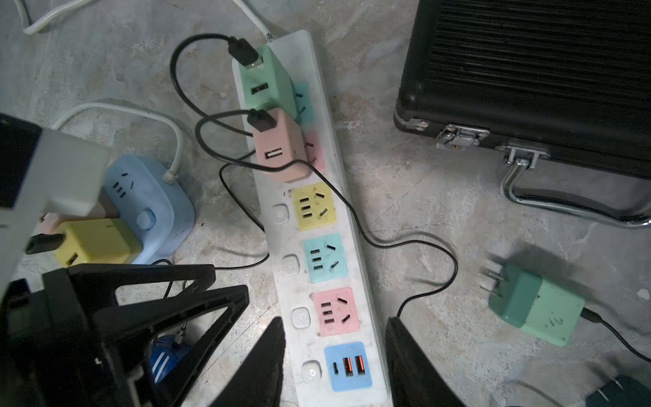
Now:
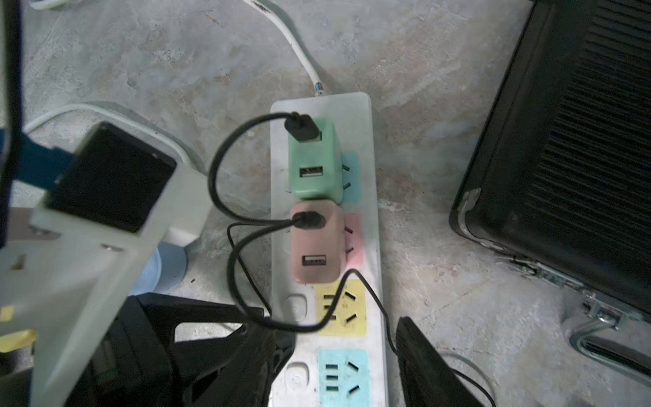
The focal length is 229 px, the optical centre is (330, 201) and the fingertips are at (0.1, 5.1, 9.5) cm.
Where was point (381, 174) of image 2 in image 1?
[335, 100]
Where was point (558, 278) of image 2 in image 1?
[471, 132]
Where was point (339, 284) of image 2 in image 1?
[311, 189]
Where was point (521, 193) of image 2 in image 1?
[425, 67]
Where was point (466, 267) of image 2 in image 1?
[417, 159]
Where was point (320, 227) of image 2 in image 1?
[273, 126]
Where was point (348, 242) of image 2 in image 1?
[310, 153]
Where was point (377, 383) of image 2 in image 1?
[351, 255]
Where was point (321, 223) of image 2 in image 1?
[273, 124]
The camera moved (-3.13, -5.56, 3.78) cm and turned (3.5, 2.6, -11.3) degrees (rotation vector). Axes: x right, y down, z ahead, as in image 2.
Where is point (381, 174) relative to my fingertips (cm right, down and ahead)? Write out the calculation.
Match in image 1: (335, 100)
Lens distortion: small, but non-square pixels can throw off triangulation
Estimated depth ≈ 19.2 cm
Right of the camera ≈ 4.3 cm
Down from the camera ≈ -2.1 cm
Offset = (right, down, depth) - fingertips = (4.3, -2.1, 19.2) - (0.1, 5.1, 9.5) = (4.2, -7.2, 9.7) cm
Between the fingers? no
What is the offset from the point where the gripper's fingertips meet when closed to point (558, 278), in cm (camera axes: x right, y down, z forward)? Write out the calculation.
Match in image 1: (471, 132)
Lens distortion: small, but non-square pixels can throw off triangulation
Estimated depth ≈ 13.7 cm
Right of the camera ≈ 13.7 cm
Down from the camera ≈ 4.3 cm
Offset = (right, down, depth) - fingertips = (13.7, 4.3, 13.7) - (0.1, 5.1, 9.5) = (13.6, -0.8, 4.2) cm
Between the fingers? no
